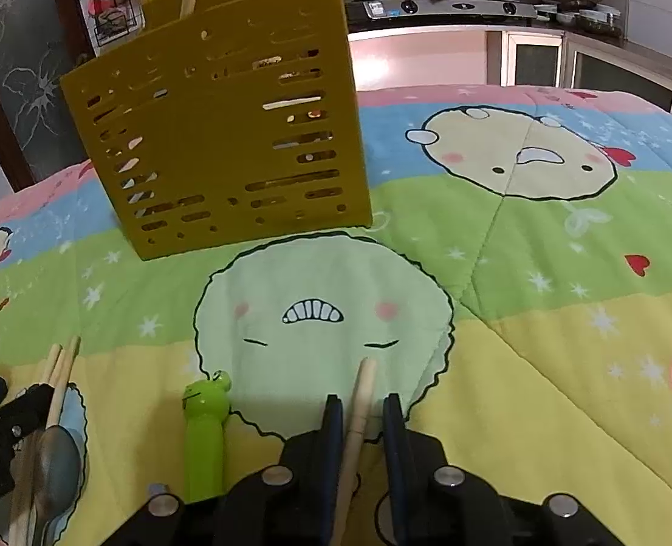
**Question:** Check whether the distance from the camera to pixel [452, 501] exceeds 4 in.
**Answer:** No

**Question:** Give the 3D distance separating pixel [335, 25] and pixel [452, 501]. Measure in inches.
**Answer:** About 7 in, straight-line.

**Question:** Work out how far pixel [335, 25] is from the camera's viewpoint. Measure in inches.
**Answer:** It's 5 in away.

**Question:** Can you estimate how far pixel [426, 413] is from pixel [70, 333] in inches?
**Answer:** About 8 in, straight-line.

